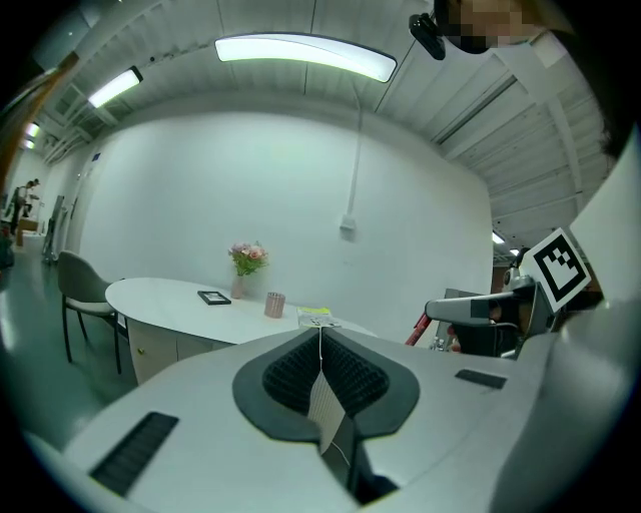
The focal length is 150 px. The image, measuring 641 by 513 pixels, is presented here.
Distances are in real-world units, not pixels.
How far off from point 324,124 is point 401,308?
63.85 inches

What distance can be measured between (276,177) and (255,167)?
18.7cm

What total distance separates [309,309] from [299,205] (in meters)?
0.665

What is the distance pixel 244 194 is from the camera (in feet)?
3.093

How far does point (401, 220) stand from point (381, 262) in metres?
0.371

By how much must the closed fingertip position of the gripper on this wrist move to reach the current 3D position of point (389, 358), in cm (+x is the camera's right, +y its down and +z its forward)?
(2.7, -0.2, -4.6)

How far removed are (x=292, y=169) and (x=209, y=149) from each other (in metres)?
0.758

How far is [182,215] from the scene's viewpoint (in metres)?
0.879

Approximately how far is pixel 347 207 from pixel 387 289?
64.8 centimetres

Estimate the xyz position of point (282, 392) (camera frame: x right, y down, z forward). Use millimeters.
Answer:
(-20, 72, 62)

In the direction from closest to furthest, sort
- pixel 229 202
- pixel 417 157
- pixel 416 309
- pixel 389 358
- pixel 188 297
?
pixel 389 358 < pixel 188 297 < pixel 229 202 < pixel 416 309 < pixel 417 157

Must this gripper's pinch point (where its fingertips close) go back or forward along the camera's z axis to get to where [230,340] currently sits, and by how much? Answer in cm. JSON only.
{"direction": "forward", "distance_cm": 26.4}

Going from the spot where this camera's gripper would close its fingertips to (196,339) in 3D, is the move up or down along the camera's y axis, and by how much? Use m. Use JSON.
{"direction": "down", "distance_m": 0.192}

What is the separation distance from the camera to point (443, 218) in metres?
1.139

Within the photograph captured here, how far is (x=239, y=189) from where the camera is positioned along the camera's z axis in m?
0.940

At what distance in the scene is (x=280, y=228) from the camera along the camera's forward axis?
959mm

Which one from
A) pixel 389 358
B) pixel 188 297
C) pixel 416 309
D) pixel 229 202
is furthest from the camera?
pixel 416 309

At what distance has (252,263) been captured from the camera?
2.532 ft

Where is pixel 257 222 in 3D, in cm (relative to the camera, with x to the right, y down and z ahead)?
(-41.3, -21.8, 94.4)

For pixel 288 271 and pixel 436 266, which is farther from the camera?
pixel 436 266

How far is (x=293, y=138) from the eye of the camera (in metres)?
1.007

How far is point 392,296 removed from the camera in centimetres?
103.0

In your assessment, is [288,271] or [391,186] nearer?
[288,271]

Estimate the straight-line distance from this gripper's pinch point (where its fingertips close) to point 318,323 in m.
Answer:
0.591

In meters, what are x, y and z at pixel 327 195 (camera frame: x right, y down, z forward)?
(0.045, -0.419, 1.009)

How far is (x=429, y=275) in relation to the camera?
108.4 centimetres

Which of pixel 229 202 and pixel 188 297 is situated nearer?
pixel 188 297
